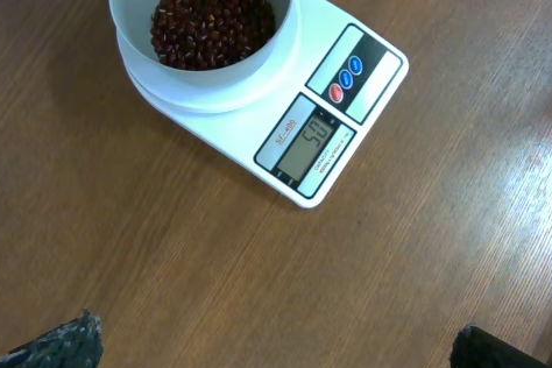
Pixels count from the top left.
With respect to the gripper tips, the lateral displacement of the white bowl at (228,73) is 3.4 centimeters to the left.
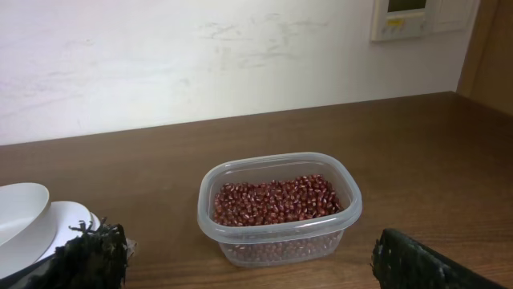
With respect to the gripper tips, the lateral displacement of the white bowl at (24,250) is 21.3 centimeters to the left.
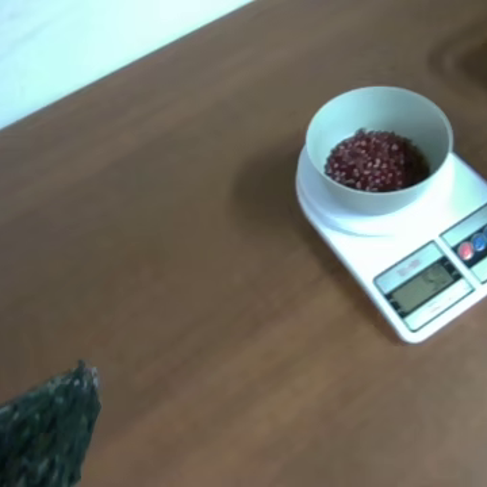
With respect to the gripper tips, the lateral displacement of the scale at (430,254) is 10.5 centimeters to the right.
